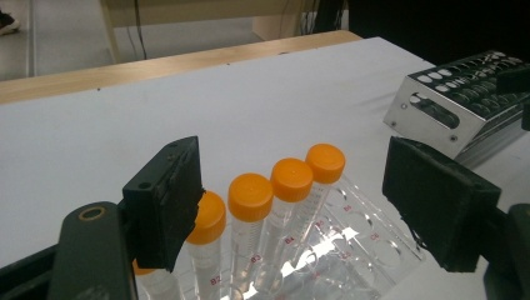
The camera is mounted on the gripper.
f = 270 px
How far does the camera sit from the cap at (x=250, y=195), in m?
Roughly 0.121 m.
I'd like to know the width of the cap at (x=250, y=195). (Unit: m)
0.019 m, roughly.
